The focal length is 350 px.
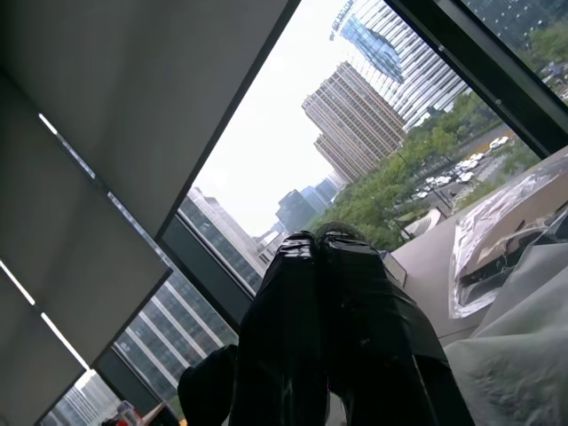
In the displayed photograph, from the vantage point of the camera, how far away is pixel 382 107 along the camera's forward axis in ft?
3.305

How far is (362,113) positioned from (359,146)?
4.07 inches

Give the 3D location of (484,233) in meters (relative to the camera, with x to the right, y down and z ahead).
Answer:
(0.259, 0.022, 0.441)

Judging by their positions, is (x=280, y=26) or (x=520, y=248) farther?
(x=280, y=26)

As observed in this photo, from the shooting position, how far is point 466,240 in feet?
1.555

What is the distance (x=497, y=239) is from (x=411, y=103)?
0.680 meters

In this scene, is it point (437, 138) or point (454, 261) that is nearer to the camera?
point (454, 261)

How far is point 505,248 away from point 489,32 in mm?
576

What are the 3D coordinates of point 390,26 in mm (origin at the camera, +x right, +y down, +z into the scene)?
(285, -484, 884)

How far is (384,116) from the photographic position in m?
1.016

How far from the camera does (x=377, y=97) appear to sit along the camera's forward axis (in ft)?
3.283

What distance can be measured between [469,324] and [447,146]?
755 millimetres

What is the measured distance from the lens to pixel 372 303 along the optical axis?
0.062 m

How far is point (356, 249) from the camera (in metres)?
0.076

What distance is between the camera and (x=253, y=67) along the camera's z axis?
98.2 centimetres

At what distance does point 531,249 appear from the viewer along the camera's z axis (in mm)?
324

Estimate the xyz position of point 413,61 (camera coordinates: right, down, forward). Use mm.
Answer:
(355, -409, 920)

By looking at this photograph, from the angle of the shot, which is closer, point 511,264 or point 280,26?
point 511,264

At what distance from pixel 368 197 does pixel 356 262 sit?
1.117 meters

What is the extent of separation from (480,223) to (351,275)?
1.575 ft

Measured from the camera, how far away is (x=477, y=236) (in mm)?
449
